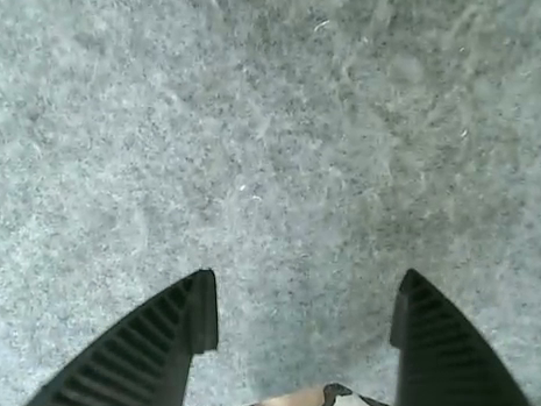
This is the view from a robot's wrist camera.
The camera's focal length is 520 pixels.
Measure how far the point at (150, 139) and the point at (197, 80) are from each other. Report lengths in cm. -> 2.7 cm.
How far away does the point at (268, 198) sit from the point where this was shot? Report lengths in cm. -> 19.4 cm.
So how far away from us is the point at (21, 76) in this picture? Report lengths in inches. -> 6.5 in.
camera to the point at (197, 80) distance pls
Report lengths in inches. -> 6.7 in.
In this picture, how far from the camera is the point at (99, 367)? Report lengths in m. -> 0.095 m.
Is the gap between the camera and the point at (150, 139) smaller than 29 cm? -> Yep.
